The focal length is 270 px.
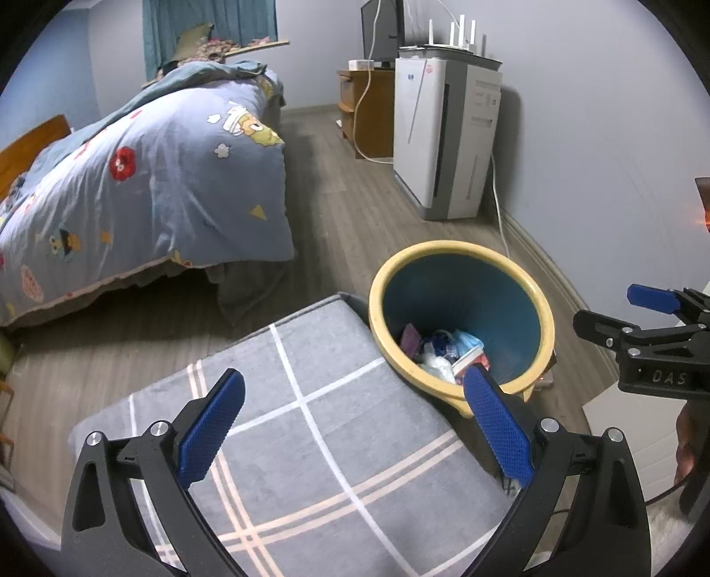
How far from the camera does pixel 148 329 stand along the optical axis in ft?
2.047

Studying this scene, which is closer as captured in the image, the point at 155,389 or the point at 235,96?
the point at 155,389

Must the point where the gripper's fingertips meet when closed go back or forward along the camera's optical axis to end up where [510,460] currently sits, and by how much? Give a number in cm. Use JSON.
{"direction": "back", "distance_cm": 6.7}

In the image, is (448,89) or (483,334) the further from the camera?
(448,89)

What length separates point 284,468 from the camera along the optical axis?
236mm

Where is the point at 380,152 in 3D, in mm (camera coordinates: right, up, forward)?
(131, 746, 1314)

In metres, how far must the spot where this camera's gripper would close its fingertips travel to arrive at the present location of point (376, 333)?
0.177

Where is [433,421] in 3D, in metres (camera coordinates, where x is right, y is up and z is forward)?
(0.084, -0.137, 0.262)

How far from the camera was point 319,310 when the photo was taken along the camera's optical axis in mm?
368

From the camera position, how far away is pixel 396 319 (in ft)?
1.479

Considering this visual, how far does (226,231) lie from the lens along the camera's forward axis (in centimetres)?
47.1

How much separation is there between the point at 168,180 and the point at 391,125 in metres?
1.166

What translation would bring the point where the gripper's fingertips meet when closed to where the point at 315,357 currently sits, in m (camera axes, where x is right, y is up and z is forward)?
(-0.048, -0.043, 0.192)

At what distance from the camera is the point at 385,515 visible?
200 mm

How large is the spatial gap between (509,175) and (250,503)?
3.400 feet

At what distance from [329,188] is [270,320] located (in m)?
0.692

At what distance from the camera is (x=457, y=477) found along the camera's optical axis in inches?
8.53

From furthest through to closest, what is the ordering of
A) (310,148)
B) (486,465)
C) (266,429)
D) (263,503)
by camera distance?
(310,148) > (486,465) > (266,429) > (263,503)

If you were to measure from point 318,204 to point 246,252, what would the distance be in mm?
559

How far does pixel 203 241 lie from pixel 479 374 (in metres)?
0.516

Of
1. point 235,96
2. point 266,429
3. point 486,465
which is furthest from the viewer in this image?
point 235,96

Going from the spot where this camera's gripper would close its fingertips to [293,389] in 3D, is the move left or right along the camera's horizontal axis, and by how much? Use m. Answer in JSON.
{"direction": "left", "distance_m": 0.072}

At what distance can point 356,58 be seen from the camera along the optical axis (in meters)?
2.008

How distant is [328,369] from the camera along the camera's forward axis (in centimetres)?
31.2

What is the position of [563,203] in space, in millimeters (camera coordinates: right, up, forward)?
(572, 248, 562)

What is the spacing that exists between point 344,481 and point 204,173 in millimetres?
512

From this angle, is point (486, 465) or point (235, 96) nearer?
point (486, 465)
